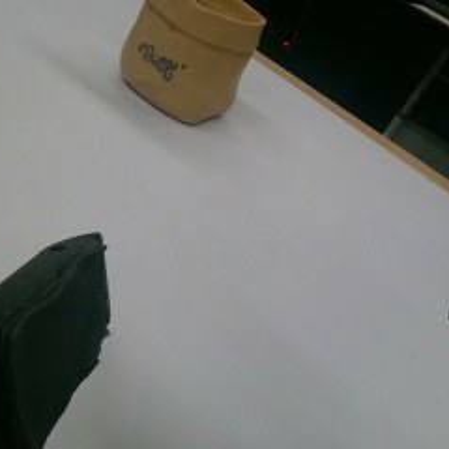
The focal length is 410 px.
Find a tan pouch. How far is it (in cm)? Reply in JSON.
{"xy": [191, 42], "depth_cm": 25.1}
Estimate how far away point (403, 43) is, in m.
1.53
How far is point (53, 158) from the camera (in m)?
0.21
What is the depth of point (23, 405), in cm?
6.1
